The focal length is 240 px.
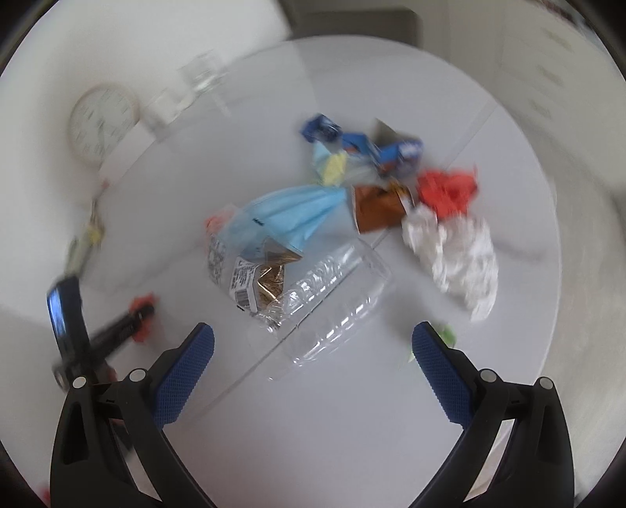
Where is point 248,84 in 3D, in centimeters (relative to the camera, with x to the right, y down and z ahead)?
(-15.9, -42.9, 47.3)

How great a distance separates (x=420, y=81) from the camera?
0.31m

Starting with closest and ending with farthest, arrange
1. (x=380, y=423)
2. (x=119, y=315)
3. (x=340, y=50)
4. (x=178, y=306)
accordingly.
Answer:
(x=380, y=423) → (x=178, y=306) → (x=119, y=315) → (x=340, y=50)

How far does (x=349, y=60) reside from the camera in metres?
0.40

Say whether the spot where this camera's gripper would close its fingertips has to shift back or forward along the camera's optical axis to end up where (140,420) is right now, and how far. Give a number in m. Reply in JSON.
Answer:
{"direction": "back", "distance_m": 0.086}

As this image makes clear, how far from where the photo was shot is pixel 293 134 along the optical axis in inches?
13.09

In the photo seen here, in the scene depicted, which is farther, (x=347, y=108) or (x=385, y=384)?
(x=347, y=108)

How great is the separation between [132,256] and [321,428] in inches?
16.36

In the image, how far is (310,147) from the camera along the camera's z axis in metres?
0.31

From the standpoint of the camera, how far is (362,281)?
22.4cm

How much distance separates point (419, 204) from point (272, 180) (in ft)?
0.62

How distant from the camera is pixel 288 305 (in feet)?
0.78

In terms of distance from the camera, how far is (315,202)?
0.23 meters

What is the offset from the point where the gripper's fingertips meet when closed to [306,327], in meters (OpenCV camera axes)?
(-0.007, 0.030, 0.094)

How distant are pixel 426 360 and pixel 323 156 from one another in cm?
24.0

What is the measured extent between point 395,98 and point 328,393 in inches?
16.12

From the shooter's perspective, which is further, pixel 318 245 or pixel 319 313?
pixel 318 245

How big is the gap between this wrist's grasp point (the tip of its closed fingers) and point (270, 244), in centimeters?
9.0

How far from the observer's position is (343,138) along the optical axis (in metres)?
0.24

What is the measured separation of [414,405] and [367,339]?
76mm

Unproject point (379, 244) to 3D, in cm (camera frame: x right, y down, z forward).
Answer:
(6.6, -1.3, 23.2)

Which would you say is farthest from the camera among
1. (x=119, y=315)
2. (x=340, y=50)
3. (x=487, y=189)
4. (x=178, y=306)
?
(x=340, y=50)

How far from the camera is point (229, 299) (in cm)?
25.9

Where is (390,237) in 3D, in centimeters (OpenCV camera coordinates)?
(7.8, -2.0, 23.1)

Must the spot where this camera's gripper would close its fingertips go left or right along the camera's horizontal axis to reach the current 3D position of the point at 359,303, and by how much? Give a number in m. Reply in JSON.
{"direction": "right", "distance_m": 0.042}

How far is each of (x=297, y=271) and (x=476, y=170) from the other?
9.60 inches

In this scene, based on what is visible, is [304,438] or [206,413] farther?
[206,413]
